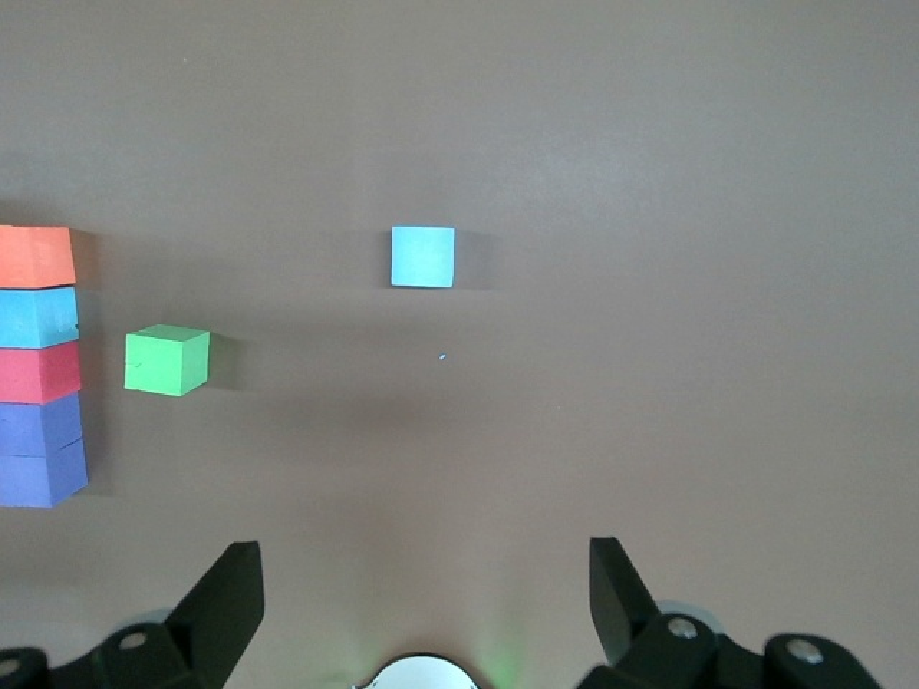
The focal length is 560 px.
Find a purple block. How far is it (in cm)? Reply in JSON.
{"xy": [33, 481], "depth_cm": 60.3}
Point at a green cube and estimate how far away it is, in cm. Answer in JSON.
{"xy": [167, 355], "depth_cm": 57.2}
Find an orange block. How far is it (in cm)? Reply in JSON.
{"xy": [36, 254], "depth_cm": 56.3}
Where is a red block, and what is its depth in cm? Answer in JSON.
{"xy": [36, 376], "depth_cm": 58.7}
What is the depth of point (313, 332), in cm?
62.8
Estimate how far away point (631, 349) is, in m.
0.63
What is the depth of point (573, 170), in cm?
58.9
